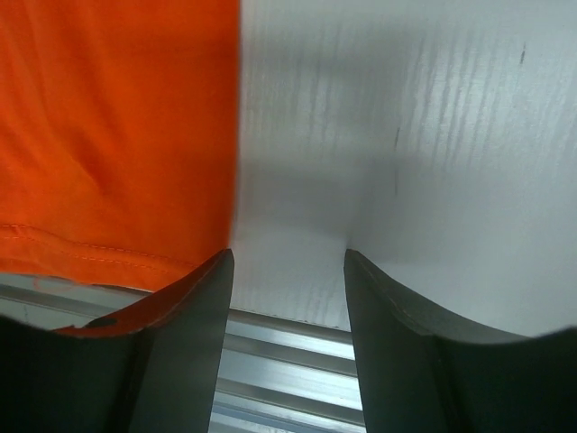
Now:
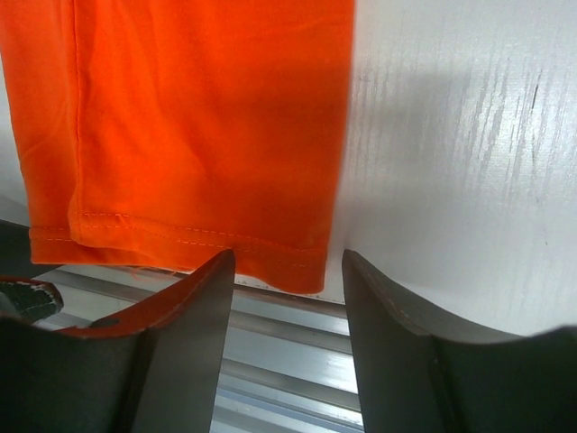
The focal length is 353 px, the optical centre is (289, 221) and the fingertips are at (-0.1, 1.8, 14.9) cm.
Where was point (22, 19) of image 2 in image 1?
out of view
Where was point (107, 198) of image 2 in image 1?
[2, 209]
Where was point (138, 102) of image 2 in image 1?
[26, 114]
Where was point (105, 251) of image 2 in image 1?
[6, 261]
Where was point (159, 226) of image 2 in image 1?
[57, 240]
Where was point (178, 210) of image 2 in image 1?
[75, 225]
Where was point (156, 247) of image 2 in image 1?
[55, 261]
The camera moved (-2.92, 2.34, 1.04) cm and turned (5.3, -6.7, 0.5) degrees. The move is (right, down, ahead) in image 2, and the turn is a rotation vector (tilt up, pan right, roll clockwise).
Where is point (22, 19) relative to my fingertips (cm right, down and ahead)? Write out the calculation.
Same point in image 1: out of view, so can't triangulate
Depth ≈ 17.3 cm
Right of the camera ≈ -13.2 cm
Down from the camera ≈ -10.0 cm
Offset = (right, down, depth) - fingertips = (-13.2, -10.0, 17.3) - (-0.1, 1.8, 14.9) = (-13.1, -11.8, 2.4) cm
Would closing now pinch that exact spot? no
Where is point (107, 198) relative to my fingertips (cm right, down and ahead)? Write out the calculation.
Same point in image 1: (2, 209)
Lens distortion: small
Corrected for the turn = (2, 209) rotated by (-5.3, 6.7, -0.5) degrees = (65, 244)
Parallax in y = 244 - 198 = 46 px
Pixels from centre = 244 - 221 = 23 px
Depth = (focal length × move down - pixels from centre × move ahead) / parallax = (353 × 2.34 - 23 × 1.04) / 46 = (826.02 - 23.92) / 46 = 802.1 / 46 = 17.4 cm
Right of the camera = (x - centre x) × depth / focal length = (107 - 289) × 17.4 / 353 = -9.0 cm
Down from the camera = (y - centre y) × depth / focal length = (198 - 221) × 17.4 / 353 = -1.1 cm
Offset = (right, down, depth) - fingertips = (-9.0, -1.1, 17.4) - (-0.1, 1.8, 14.9) = (-8.9, -2.9, 2.5) cm
Would closing now pinch that exact spot? no
